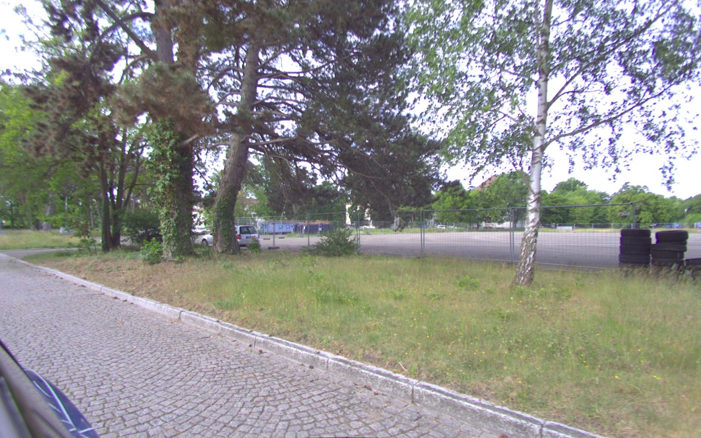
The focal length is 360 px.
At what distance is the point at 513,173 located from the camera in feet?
29.0

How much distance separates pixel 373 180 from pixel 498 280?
6.11 m

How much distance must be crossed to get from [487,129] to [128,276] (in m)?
9.02

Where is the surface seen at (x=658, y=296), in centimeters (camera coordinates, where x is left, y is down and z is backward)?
(-465, 115, -542)

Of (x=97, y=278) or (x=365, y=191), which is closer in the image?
(x=97, y=278)

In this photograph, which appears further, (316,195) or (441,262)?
(316,195)

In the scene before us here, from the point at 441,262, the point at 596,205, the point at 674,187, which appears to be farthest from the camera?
the point at 596,205

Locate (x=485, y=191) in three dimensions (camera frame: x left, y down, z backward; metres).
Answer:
(-3.25, -0.60, -8.43)

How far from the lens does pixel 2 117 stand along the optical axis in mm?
16728

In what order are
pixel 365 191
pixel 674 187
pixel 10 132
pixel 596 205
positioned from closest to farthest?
pixel 674 187 < pixel 596 205 < pixel 365 191 < pixel 10 132

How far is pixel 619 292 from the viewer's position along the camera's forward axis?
18.8ft

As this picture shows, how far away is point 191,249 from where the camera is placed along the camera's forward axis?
11.5 metres

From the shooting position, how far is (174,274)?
9.09m

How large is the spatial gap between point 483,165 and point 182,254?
892cm

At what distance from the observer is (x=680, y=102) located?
21.6ft

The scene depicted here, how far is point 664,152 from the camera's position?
713cm

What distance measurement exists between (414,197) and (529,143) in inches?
210

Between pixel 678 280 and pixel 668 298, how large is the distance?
9.20ft

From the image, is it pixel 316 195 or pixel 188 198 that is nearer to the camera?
pixel 188 198

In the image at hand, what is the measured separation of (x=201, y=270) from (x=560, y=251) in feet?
58.8

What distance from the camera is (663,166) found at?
22.0 ft

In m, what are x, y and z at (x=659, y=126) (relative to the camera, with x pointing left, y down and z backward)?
(-5.82, -1.63, -6.73)

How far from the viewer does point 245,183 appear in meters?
16.6
